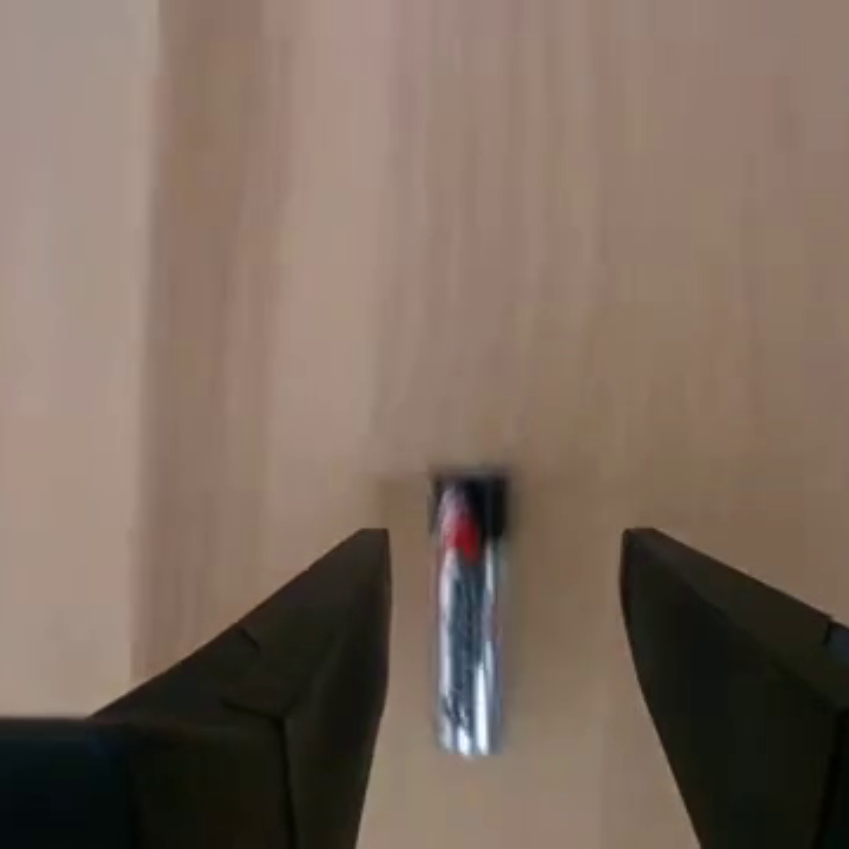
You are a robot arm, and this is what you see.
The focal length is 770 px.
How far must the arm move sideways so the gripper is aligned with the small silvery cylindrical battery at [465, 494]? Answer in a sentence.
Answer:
The arm's lateral step to align the jaws with the small silvery cylindrical battery is 0.4 cm to the left.
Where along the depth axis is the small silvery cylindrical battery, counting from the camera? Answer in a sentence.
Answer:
The distance from the camera to the small silvery cylindrical battery is 13.9 cm.
